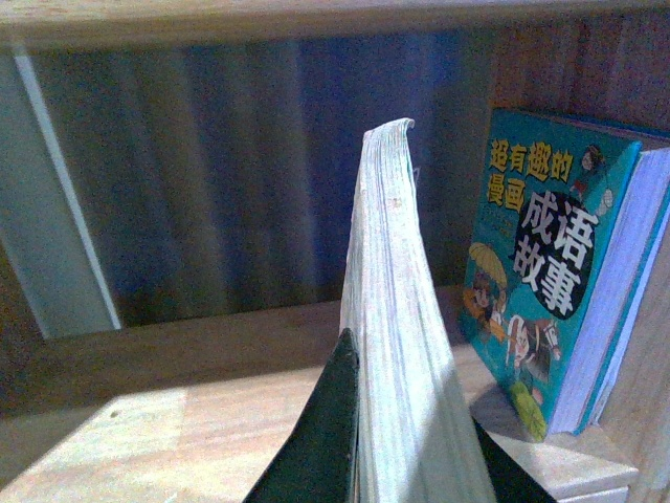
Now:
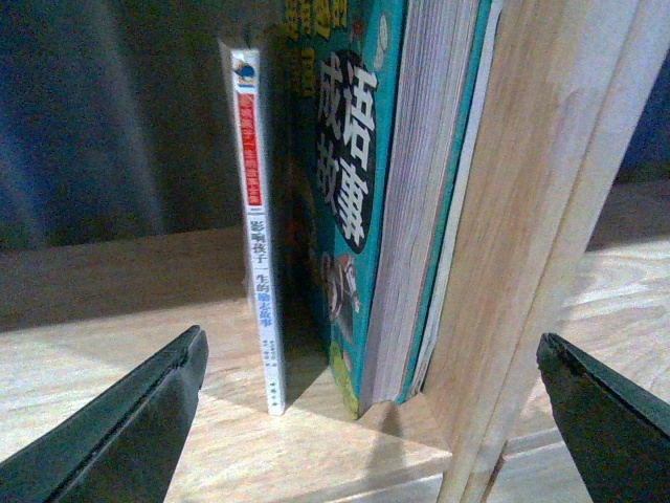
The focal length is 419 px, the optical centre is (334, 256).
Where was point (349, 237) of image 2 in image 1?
[552, 308]
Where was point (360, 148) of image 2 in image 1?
[574, 254]
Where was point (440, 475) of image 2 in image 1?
[626, 488]
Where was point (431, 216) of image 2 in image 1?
[623, 296]
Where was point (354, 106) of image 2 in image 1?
[570, 228]
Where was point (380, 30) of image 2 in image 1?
[605, 196]
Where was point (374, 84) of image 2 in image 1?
[595, 222]
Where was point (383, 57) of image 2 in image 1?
[607, 210]
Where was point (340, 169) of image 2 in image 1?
[547, 263]
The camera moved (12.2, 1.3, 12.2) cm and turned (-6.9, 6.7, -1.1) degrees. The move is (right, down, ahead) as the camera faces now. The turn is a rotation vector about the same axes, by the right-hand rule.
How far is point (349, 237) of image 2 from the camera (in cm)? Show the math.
In image 1: (552, 308)
Lens distortion: small
Without the rotation = (552, 308) rotated by (6.9, -6.7, 1.1) degrees = (491, 259)
Parallax in x = 491 − 349 = 142 px
Pixels from centre = 491 − 334 = 157 px
Depth = (focal length × move right − pixels from centre × move ahead) / parallax = (419 × 12.2 − 157 × 12.2) / 142 = (5111.8 − 1915.4) / 142 = 3196.4 / 142 = 22.5 cm
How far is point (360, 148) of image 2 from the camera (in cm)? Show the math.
In image 1: (574, 254)
Lens distortion: small
Without the rotation = (574, 254) rotated by (6.9, -6.7, 1.1) degrees = (515, 209)
Parallax in x = 515 − 360 = 155 px
Pixels from centre = 515 − 334 = 181 px
Depth = (focal length × move right − pixels from centre × move ahead) / parallax = (419 × 12.2 − 181 × 12.2) / 155 = (5111.8 − 2208.2) / 155 = 2903.6 / 155 = 18.7 cm
